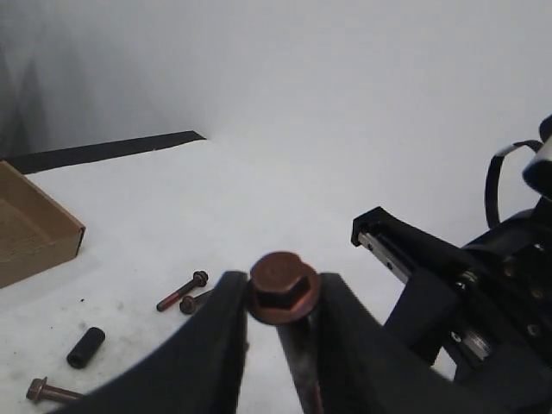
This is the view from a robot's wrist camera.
Where along the depth axis is the bolt located at (285, 283), counting from the camera (centimetres)? A rough figure will do. Tell me briefly.
Looks like 10 cm.
How far away does pixel (460, 177) sit from the point where this was shot (centimetres)? A rough figure will do. Tell me briefly.
65 cm from the camera.
I need to know which of pixel (296, 241) and pixel (3, 152) is farther from the camera. Tell me briefly.
Pixel (3, 152), by depth.
depth of pixel (449, 142)
Give it in centimetres. A rough figure will do. Tell me briefly.
The camera is 64 cm from pixel (449, 142).
Need depth of pixel (426, 105) from the camera. Give it in centimetres. A rough figure will do. Tell me briefly.
The depth is 65 cm.
Q: distance between the bolt located at (285, 283) and pixel (3, 152) (centimetres)? A rough figure will do. Tell me briefly.
About 155 cm, straight-line.
I'd like the distance from the camera to pixel (380, 15). Give it in centimetres. A rough figure will do. Tell me briefly.
Roughly 65 cm.
Depth of pixel (438, 234) from the viewer (centimetres)? A rough figure will do. Tell me briefly.
Maybe 69 cm.
